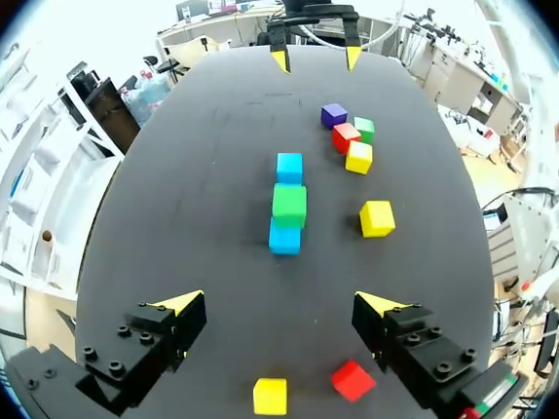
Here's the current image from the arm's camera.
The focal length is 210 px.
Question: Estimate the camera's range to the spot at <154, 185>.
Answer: about 11.1 in

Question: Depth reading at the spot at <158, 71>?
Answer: about 58.5 in

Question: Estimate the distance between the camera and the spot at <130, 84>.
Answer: about 53.5 in

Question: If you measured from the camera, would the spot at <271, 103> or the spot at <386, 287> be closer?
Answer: the spot at <386, 287>

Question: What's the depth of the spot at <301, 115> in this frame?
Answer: about 13.0 in

